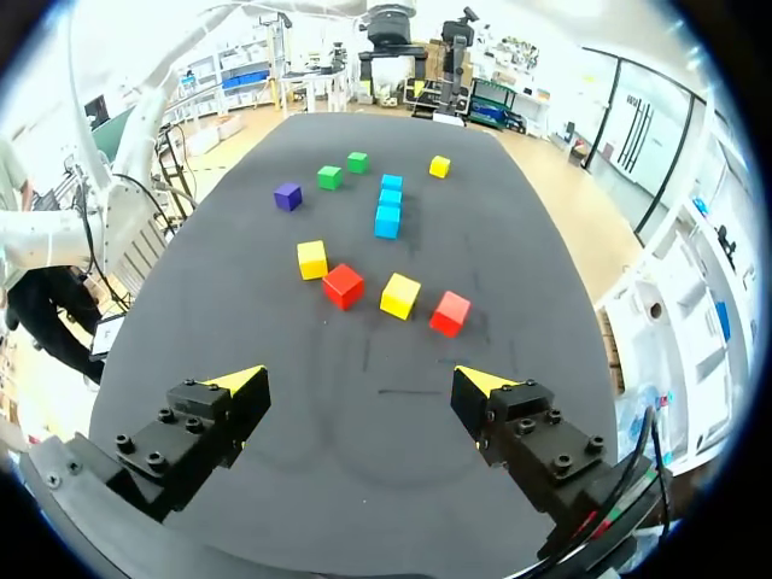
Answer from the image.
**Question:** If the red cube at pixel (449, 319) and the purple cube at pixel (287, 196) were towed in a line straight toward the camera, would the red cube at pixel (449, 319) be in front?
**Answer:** yes

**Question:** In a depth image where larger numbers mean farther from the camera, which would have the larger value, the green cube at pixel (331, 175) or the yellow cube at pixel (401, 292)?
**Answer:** the green cube

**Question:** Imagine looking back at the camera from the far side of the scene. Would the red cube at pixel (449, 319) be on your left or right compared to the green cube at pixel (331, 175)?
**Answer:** left

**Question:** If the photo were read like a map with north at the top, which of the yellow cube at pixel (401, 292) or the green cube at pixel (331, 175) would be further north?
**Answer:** the green cube

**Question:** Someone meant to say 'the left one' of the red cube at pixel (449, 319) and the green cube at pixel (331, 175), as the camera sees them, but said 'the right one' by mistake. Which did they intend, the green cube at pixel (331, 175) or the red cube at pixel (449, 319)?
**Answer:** the green cube

